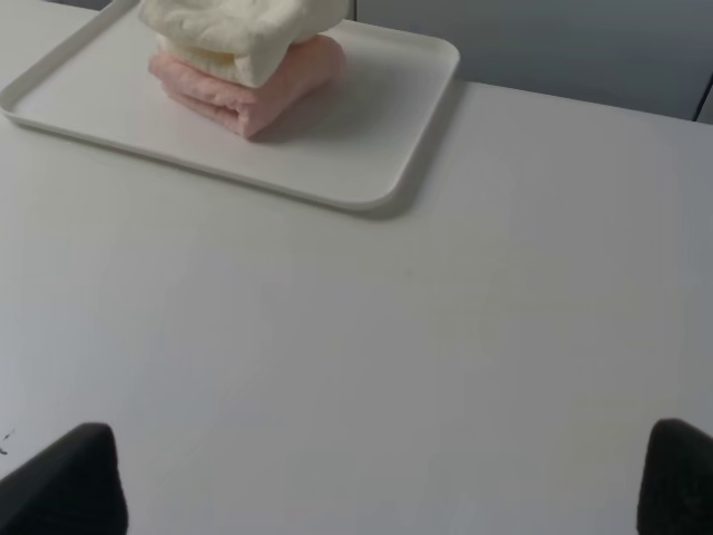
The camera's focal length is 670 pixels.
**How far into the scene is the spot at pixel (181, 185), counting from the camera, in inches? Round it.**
~21 in

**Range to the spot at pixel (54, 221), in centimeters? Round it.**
~50 cm

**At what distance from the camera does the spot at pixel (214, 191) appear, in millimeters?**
~520 mm

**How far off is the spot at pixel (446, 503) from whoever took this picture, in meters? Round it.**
~0.36 m

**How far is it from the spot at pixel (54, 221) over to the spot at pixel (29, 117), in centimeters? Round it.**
~14 cm

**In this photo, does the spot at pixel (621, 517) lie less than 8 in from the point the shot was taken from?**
No

